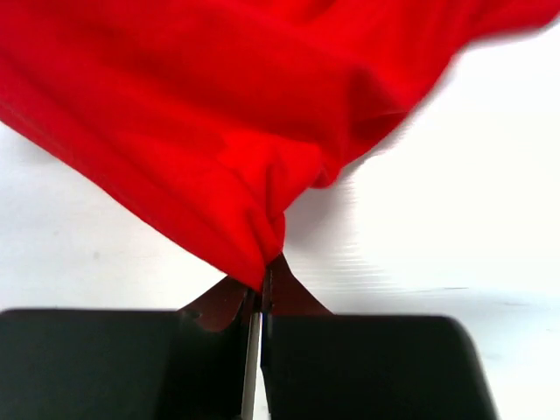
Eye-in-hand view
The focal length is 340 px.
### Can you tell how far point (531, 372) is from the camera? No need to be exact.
About 23 cm.

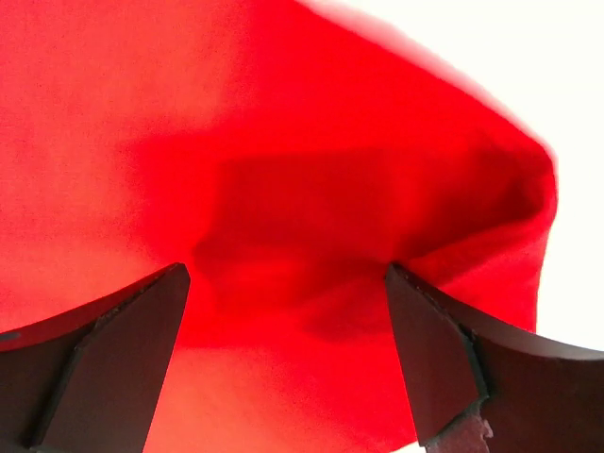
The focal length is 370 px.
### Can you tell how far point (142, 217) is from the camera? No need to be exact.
About 14 cm.

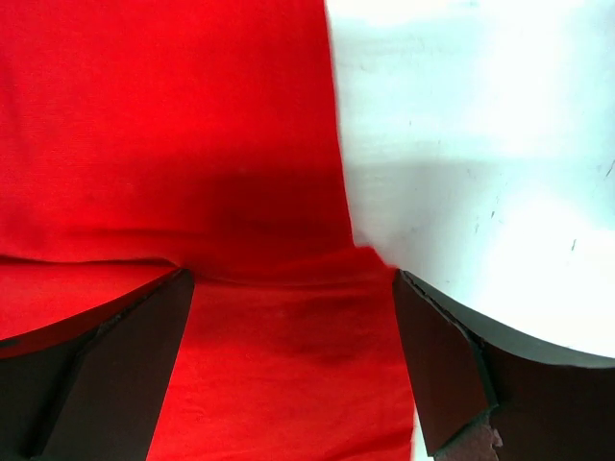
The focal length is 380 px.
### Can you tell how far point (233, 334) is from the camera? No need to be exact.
About 17 cm.

